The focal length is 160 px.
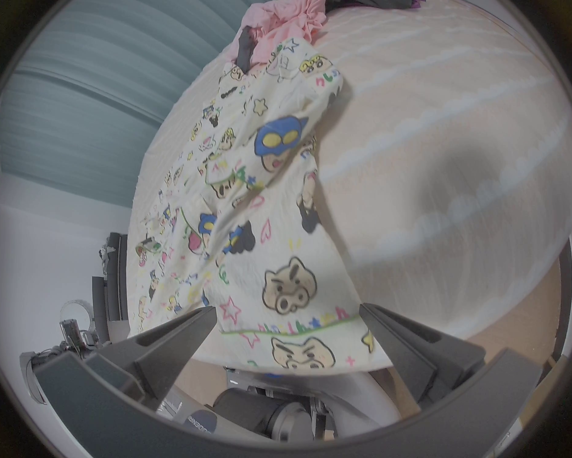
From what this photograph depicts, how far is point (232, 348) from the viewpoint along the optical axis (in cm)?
14.0

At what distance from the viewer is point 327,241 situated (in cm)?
11.3

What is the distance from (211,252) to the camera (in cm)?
18.2

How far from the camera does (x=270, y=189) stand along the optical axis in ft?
0.481

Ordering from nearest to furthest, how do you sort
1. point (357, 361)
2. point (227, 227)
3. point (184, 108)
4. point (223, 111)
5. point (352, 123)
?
point (357, 361) < point (352, 123) < point (227, 227) < point (223, 111) < point (184, 108)

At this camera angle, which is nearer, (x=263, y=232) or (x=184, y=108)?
(x=263, y=232)

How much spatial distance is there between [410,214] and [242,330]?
6.96 inches

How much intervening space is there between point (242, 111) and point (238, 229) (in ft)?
0.655

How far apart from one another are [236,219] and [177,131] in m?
0.584

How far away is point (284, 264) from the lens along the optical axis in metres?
0.120

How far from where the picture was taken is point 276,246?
12.4 centimetres

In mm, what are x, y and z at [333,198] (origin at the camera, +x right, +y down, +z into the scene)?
(39, -25, 122)

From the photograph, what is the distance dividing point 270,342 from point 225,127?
308mm

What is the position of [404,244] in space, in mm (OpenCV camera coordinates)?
(81, 10, 92)

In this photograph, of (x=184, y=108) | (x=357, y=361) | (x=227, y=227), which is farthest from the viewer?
(x=184, y=108)

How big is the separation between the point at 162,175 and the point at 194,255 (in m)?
0.411

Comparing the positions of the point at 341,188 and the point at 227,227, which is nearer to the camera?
the point at 341,188

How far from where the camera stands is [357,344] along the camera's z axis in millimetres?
89

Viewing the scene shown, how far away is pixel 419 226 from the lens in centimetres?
8.8

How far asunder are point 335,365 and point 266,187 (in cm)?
16.6

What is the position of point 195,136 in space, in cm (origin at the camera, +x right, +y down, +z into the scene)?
(-20.4, -20.9, 29.2)

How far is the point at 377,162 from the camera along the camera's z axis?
0.357ft

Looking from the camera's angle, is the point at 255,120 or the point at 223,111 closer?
the point at 255,120
